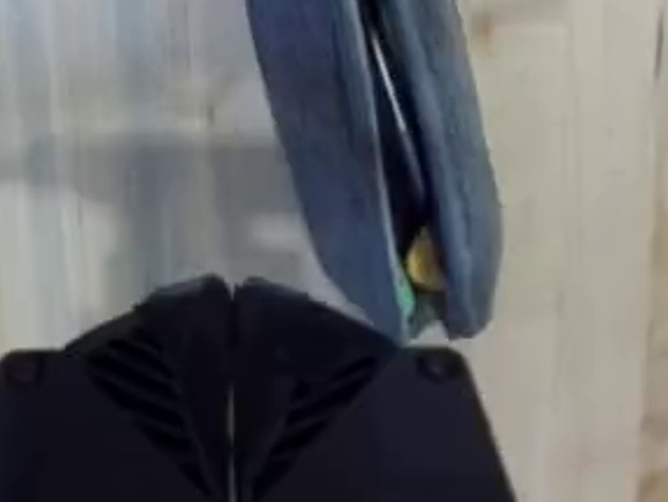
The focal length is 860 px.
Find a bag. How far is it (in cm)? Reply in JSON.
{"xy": [367, 94], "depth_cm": 30.3}
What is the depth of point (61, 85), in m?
0.38
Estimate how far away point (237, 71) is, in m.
0.39
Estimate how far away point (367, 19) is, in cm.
29.7
